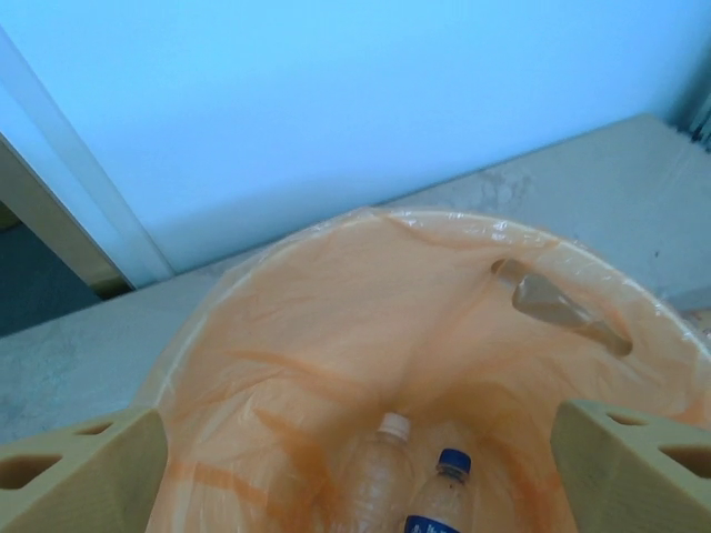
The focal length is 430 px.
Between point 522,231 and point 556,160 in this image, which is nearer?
point 522,231

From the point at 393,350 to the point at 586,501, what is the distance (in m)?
0.28

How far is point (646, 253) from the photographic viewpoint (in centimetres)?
58.0

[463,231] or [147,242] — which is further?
[147,242]

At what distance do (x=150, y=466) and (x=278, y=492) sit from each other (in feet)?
0.92

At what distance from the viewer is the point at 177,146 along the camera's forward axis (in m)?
0.52

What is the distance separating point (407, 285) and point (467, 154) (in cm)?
46.0

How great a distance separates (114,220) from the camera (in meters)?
0.56

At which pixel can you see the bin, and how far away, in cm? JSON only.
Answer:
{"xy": [332, 289], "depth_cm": 28.4}

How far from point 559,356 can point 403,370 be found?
152mm

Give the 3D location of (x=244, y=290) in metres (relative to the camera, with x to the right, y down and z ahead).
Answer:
(-0.058, 0.015, 0.237)

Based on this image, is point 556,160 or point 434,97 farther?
point 556,160

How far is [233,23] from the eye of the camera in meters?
0.44

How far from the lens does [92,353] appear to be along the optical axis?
1.853 ft

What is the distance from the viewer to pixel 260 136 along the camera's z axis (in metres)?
0.54

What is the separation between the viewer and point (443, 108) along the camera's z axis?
60.4 cm

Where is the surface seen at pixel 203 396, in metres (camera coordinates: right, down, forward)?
(-0.079, 0.072, 0.233)

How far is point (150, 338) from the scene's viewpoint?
57.2 centimetres
